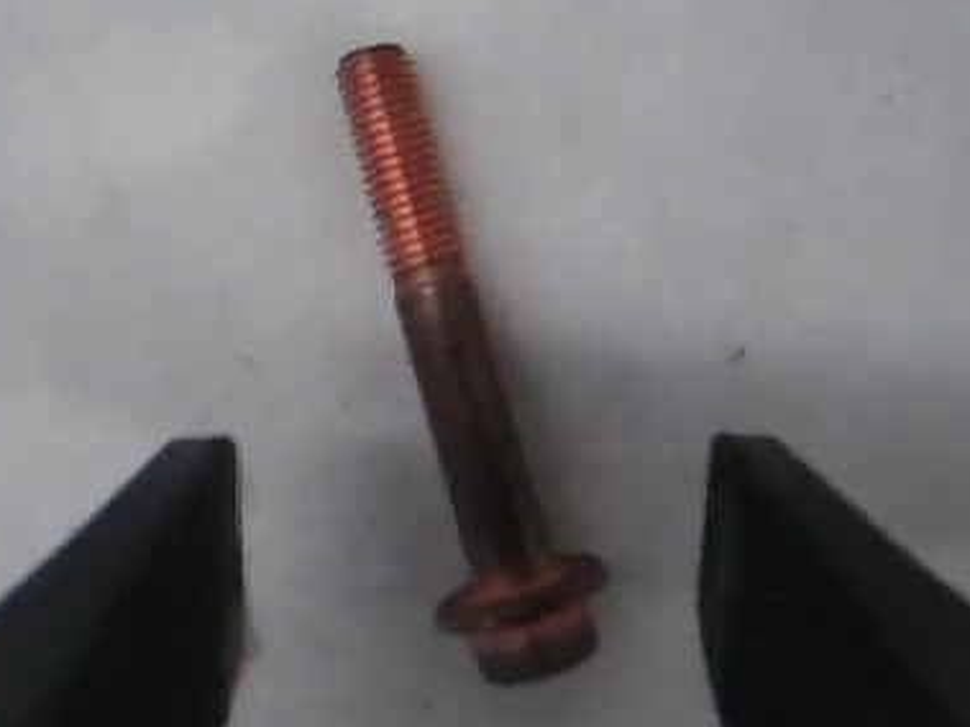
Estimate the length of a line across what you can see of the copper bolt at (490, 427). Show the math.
Actual span ≈ 6.9 cm
Edges: (429, 105), (537, 676)
Span in pixels = √((537 − 429)² + (676 − 105)²) = 581 px
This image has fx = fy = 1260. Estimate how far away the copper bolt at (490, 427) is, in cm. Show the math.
Depth = focal length × actual span / span in pixels = 1260 × 6.9 / 581 = 15.0 cm
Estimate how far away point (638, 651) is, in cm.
16.0
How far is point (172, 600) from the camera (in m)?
0.095
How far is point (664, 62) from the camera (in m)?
0.161
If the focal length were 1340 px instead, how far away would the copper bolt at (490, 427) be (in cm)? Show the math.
Depth = focal length × actual span / span in pixels = 1340 × 6.9 / 581 = 15.9 cm
